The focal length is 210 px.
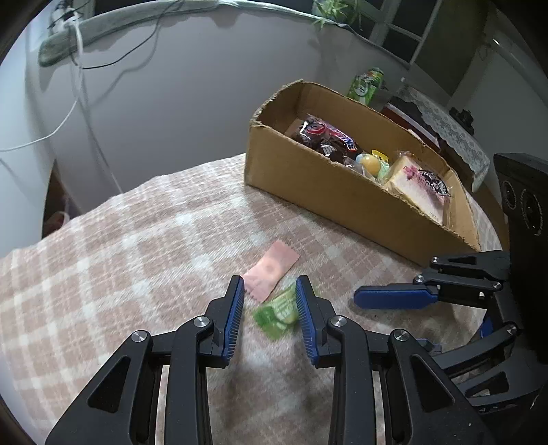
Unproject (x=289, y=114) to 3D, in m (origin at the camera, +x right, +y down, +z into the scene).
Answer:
(0.026, -0.147, 0.245)

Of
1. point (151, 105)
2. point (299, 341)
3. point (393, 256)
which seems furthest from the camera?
point (151, 105)

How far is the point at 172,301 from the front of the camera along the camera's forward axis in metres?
0.12

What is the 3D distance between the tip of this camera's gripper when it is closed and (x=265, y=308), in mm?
18

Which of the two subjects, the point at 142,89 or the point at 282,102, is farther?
the point at 142,89

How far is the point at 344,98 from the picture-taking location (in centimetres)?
23.1

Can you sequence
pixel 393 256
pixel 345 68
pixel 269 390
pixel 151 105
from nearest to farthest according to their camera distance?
pixel 269 390
pixel 393 256
pixel 151 105
pixel 345 68

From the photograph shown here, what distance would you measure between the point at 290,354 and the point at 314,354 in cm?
6.5

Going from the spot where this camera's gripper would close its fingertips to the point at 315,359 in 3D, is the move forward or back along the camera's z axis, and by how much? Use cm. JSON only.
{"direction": "back", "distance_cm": 6.5}

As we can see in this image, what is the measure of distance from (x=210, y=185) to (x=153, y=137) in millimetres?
464

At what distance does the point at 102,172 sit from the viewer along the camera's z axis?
45.2cm

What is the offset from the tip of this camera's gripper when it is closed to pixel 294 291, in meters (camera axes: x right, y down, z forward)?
(0.017, 0.010, 0.010)

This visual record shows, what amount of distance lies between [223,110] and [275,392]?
65.8cm

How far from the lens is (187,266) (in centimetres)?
13.7

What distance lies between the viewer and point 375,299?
12.5 centimetres

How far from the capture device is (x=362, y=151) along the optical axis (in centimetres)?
24.4

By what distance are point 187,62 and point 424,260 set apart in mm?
602

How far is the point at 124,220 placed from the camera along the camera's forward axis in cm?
14.1

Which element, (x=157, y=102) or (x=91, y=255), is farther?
(x=157, y=102)

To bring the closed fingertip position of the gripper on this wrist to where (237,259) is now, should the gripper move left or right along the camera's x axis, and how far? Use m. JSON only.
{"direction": "left", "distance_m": 0.023}

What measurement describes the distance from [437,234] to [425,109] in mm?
1277

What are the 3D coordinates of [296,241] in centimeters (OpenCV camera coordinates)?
(2.1, 1.1, 16.8)

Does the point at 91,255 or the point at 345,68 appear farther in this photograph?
the point at 345,68

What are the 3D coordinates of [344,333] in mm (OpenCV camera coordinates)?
(28, 40, 69)

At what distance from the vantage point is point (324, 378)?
11.3 cm

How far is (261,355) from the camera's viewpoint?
11.6 cm

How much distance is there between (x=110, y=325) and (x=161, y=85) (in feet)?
1.74
